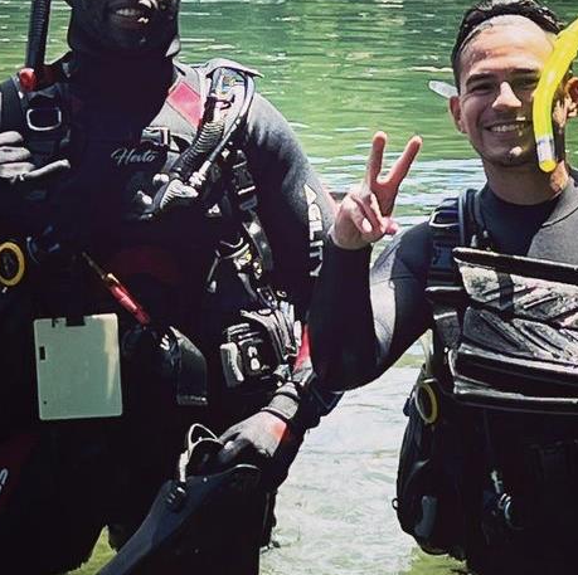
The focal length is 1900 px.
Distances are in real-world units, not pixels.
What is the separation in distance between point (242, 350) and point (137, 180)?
1.48 feet

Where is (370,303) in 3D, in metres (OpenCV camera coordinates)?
(0.17, 0.03, 3.84)

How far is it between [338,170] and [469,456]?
5.61 metres

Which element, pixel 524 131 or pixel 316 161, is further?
pixel 316 161

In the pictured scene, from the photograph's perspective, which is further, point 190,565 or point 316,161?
point 316,161

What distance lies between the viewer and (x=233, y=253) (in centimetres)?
439

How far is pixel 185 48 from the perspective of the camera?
13.4m

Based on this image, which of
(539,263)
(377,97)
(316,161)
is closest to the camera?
(539,263)

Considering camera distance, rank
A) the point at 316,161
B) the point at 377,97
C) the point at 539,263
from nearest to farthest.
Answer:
the point at 539,263
the point at 316,161
the point at 377,97

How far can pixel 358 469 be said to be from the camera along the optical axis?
5724mm

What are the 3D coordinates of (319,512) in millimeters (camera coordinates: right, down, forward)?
(85, 633, 5359)

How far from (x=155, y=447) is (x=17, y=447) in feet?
1.05

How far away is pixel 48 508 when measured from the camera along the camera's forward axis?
4.48 m

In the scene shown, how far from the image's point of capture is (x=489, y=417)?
3933mm

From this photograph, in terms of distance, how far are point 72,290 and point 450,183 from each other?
524 cm

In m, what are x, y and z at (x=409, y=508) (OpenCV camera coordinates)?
(0.26, 0.48, 4.10)

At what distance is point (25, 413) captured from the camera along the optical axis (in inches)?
176

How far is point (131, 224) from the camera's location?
428cm

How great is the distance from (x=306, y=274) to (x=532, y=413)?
887 millimetres

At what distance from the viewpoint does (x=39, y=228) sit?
4240 millimetres

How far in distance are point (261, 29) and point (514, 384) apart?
11.1 metres

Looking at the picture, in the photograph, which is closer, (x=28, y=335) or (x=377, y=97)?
(x=28, y=335)

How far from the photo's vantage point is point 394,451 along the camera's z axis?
19.4ft
